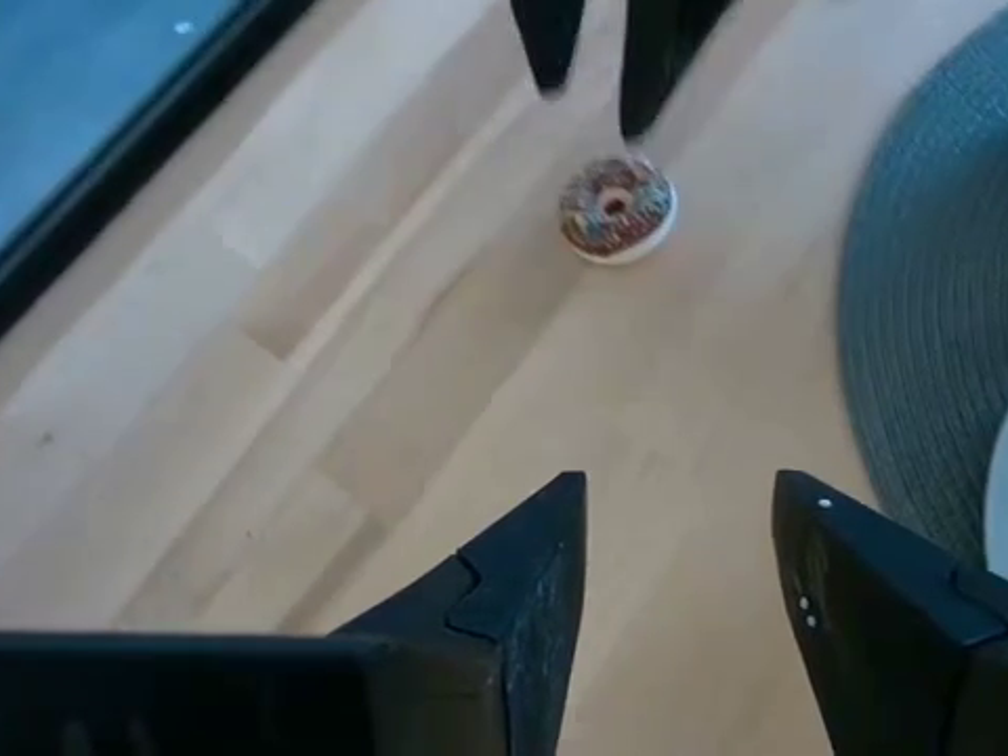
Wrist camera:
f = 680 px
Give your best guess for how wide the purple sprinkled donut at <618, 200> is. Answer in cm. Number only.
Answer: 4.8
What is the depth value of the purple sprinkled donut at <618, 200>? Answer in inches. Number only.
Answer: 11.2
